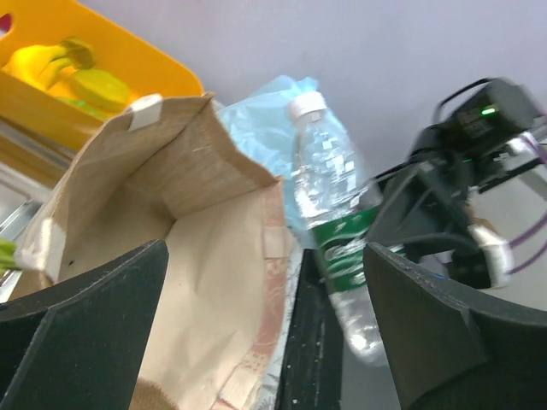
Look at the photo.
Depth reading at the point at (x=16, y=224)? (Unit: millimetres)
roughly 446 millimetres
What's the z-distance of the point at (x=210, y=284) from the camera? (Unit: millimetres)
roughly 442 millimetres
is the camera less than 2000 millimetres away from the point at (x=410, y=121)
yes
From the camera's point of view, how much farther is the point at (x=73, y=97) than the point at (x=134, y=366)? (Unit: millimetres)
roughly 468 millimetres
